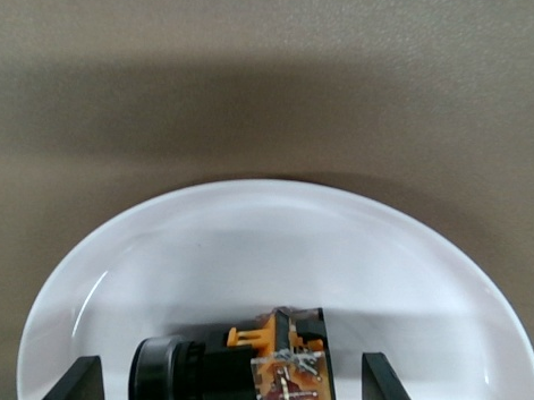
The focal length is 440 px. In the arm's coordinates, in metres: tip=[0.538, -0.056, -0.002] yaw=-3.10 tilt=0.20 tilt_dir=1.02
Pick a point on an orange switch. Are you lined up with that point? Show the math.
Orange switch: pixel (235, 389)
Spot straight below the gripper: (232, 361)
Error right in the picture ≈ 0.005 m
Error up in the picture ≈ 0.010 m (as if seen from straight overhead; perspective puts the point's pixel below the landing spot)
Picture right, in the arm's axes = (cos(yaw), sin(yaw)) = (cos(-3.10), sin(-3.10)) = (-0.999, -0.042)
Picture up, in the arm's axes = (-sin(yaw), cos(yaw)) = (0.042, -0.999)
Move = error right · picture right + error up · picture up = 0.005 · (-0.999, -0.042) + 0.010 · (0.042, -0.999) = (-0.005, -0.010) m
Target = tip + move = (0.538, -0.056) + (-0.005, -0.010) = (0.533, -0.066) m
Length of the move = √((-0.005)² + (-0.010)²) = 0.011 m
Lined up (within 0.02 m)? 0.011 < 0.02, so yes
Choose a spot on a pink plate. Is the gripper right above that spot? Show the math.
Pink plate: pixel (281, 206)
Spot straight below the gripper: (232, 361)
Error right in the picture ≈ 0.018 m
Error up in the picture ≈ 0.062 m
Picture right, in the arm's axes = (cos(yaw), sin(yaw)) = (cos(-3.10), sin(-3.10)) = (-0.999, -0.042)
Picture up, in the arm's axes = (-sin(yaw), cos(yaw)) = (0.042, -0.999)
Move = error right · picture right + error up · picture up = 0.018 · (-0.999, -0.042) + 0.062 · (0.042, -0.999) = (-0.015, -0.063) m
Target = tip + move = (0.538, -0.056) + (-0.015, -0.063) = (0.523, -0.119) m
Length of the move = √((-0.015)² + (-0.063)²) = 0.065 m
Lined up (within 0.02 m)? 0.065 ≥ 0.02, so no
